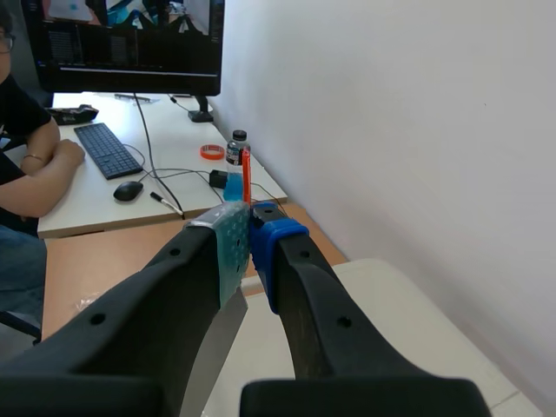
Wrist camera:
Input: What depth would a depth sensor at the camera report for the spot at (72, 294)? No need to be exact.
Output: About 704mm from the camera.
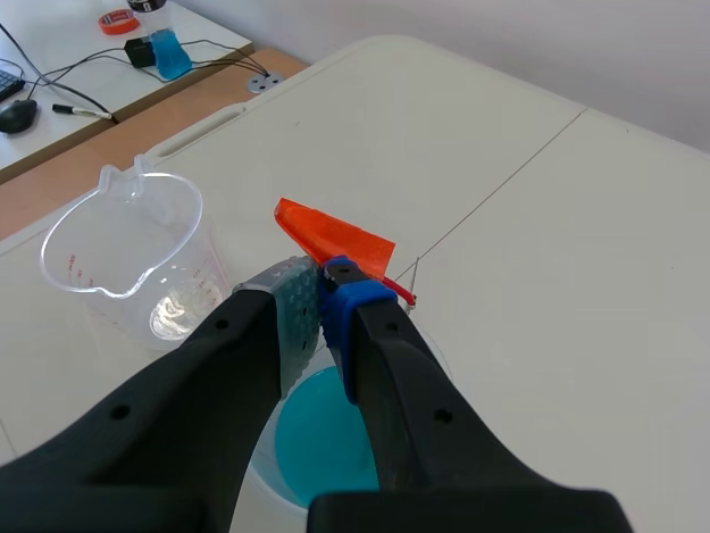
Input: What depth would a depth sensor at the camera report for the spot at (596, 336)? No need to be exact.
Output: About 290mm from the camera.
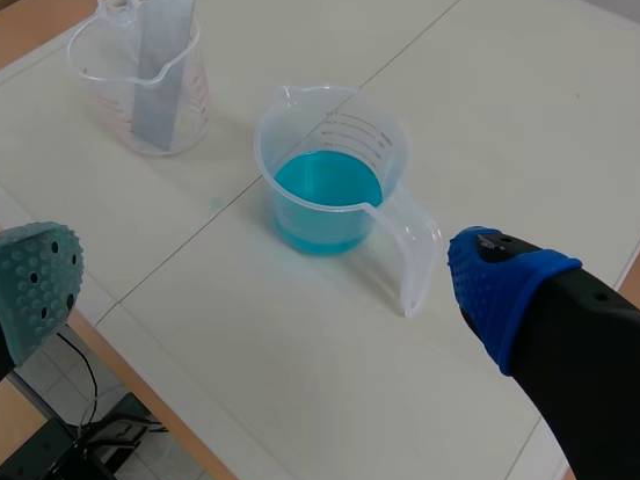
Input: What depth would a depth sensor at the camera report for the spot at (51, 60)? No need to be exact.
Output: About 419mm from the camera.
